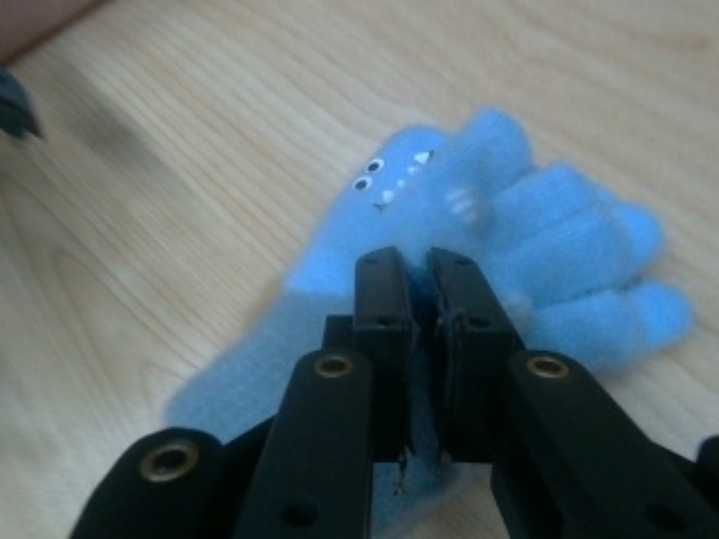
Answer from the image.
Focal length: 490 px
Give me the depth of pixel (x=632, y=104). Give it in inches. 6.8 inches
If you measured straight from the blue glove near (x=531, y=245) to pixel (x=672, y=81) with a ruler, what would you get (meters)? 0.122 meters
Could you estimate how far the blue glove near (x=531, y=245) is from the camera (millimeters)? 105 millimeters
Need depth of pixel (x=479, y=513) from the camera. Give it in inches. 4.7 inches
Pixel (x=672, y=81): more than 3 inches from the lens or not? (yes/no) yes
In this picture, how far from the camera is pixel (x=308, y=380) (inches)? 2.7 inches
